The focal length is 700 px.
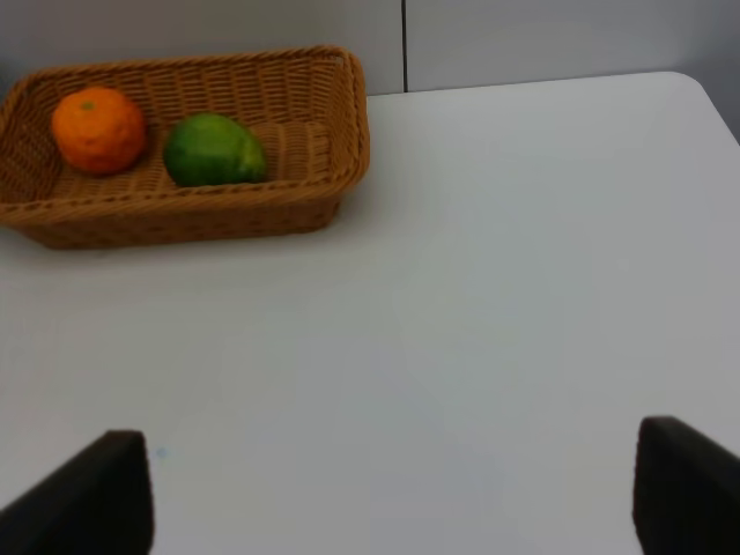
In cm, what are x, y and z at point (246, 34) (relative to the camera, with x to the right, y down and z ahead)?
(-11.6, -22.5, 65.4)

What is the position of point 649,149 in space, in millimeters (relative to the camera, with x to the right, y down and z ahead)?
(243, -113, 625)

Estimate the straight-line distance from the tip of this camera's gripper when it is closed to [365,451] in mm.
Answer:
318

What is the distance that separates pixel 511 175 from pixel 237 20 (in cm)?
28.4

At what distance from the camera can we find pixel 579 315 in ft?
1.630

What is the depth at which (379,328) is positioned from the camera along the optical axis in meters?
0.496

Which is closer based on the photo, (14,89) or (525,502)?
(525,502)

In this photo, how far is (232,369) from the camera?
0.477 meters

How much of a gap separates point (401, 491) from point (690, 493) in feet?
1.067

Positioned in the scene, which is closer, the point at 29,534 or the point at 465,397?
the point at 29,534

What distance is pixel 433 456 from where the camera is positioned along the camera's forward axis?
1.395 ft

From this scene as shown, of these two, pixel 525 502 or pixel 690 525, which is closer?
pixel 690 525

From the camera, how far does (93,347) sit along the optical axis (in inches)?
19.53

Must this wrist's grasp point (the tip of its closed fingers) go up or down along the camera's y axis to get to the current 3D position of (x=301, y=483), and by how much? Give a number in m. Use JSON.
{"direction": "down", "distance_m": 0.091}

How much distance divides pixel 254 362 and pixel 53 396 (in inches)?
5.19

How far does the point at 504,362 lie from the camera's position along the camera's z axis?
47.1cm

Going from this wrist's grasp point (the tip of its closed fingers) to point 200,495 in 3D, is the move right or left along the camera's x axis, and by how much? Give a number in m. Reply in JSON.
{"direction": "left", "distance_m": 0.103}

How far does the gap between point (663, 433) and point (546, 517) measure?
1.023 feet

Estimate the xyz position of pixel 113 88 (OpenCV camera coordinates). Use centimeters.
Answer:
(-23.4, -17.3, 64.4)

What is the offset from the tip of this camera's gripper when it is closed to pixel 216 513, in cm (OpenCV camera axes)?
(-9.2, 10.5, 28.6)

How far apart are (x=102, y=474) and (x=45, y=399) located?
0.410 metres

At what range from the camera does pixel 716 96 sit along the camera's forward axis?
2.413ft

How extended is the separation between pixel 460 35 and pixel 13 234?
1.414 ft

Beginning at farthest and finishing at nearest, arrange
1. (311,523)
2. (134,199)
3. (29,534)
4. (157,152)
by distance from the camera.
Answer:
(157,152)
(134,199)
(311,523)
(29,534)

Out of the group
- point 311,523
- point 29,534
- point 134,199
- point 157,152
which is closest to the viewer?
point 29,534

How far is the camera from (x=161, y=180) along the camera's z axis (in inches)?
24.32

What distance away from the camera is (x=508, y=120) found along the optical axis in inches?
26.16
